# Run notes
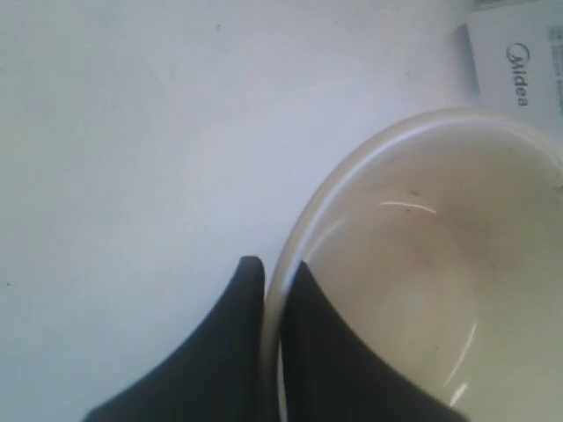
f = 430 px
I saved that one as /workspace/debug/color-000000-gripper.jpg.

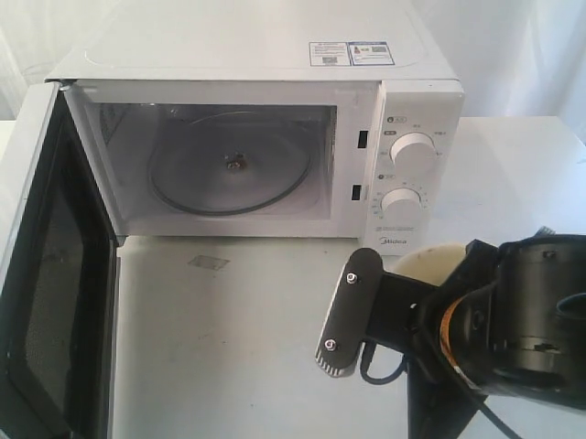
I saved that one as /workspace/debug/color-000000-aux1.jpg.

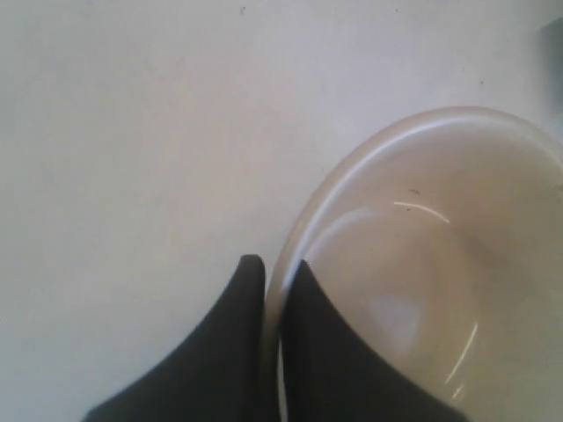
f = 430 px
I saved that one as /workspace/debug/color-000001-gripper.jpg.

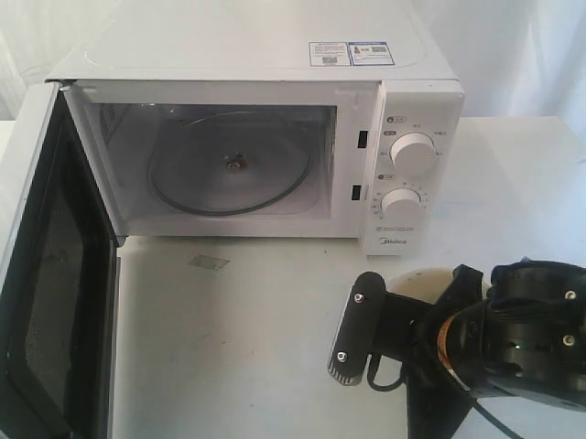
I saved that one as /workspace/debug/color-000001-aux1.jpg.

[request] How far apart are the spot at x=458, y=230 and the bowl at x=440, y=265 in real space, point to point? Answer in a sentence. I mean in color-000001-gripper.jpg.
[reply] The segment joining the spot at x=458, y=230 and the bowl at x=440, y=265 has a length of 1.4 cm.
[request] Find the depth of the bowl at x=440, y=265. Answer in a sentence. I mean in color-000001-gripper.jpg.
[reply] From the lens, the bowl at x=440, y=265 is about 15.9 cm away.
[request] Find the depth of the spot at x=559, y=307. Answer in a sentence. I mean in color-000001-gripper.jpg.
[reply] The spot at x=559, y=307 appears at a camera distance of 14.7 cm.
